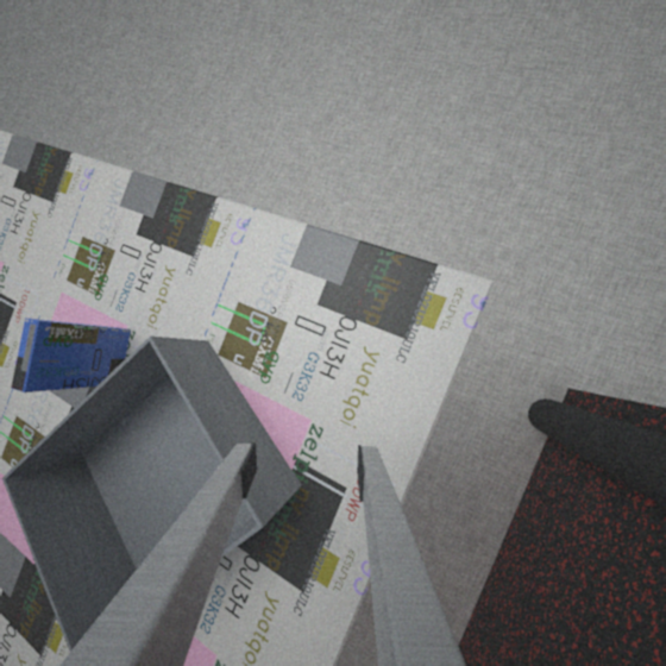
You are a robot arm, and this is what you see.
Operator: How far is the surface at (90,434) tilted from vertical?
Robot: about 0°
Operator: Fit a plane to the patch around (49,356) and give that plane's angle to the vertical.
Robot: about 0°
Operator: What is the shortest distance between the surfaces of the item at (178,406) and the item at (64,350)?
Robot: about 25 mm
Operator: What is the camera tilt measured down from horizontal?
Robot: about 74°
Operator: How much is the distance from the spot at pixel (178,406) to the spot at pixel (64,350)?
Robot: about 86 mm
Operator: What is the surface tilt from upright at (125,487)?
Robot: about 90°
